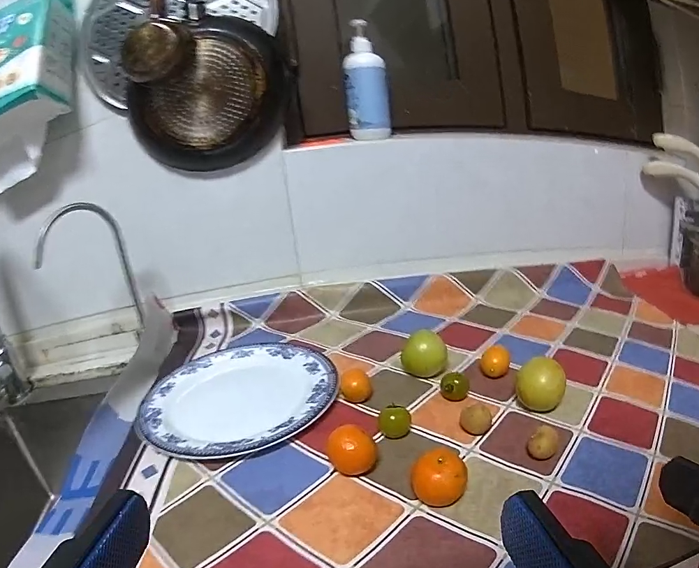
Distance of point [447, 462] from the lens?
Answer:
roughly 0.275 meters
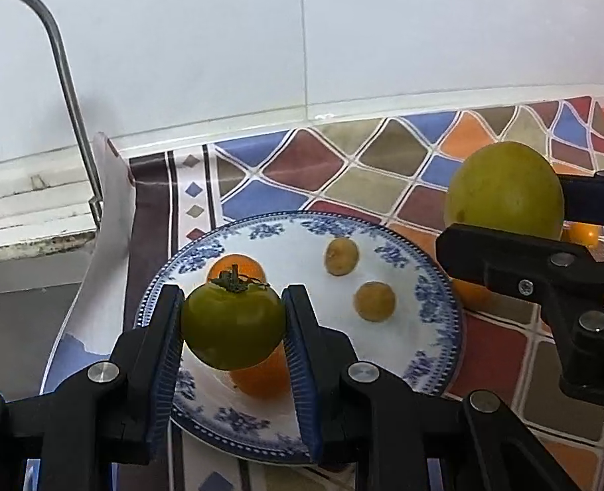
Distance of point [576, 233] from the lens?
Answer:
roughly 0.321 meters
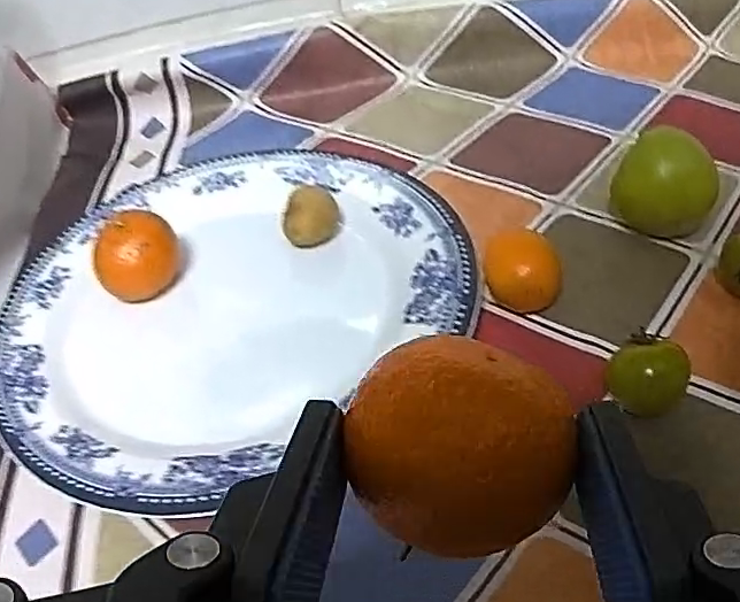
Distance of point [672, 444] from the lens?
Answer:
roughly 0.226 meters
